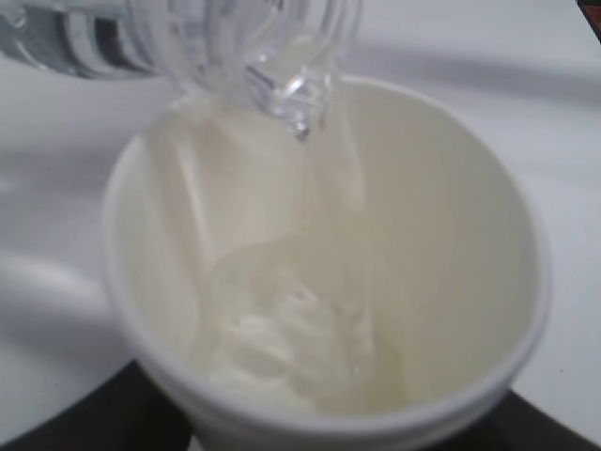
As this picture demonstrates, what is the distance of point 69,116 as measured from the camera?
0.286m

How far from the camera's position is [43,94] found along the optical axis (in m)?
0.303

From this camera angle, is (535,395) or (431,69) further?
(431,69)

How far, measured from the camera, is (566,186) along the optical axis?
0.835 ft

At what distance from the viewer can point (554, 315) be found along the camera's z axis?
0.191m

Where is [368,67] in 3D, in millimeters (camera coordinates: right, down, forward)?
(52, -109, 354)

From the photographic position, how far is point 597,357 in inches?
6.96

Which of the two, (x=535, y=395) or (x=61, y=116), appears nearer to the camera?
(x=535, y=395)

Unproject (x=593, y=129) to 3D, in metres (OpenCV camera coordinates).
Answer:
(0.189, -0.052, 0.300)

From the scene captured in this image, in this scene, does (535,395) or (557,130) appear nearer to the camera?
(535,395)

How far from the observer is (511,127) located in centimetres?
29.8

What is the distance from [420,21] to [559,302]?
315 mm

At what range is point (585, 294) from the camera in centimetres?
19.9

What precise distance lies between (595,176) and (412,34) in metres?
0.208

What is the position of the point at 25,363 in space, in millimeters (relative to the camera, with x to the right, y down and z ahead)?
(-98, 55, 167)

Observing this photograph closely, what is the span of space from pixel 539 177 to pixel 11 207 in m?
0.275

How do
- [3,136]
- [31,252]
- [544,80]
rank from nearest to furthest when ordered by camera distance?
[31,252], [3,136], [544,80]

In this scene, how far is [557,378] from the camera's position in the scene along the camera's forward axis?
0.170 metres

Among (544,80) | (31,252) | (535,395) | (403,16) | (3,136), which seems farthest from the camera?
(403,16)

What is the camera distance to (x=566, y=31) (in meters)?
0.425

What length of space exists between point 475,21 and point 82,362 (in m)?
0.428

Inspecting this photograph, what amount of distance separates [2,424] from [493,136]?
28.1 cm

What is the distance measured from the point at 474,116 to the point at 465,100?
22 mm
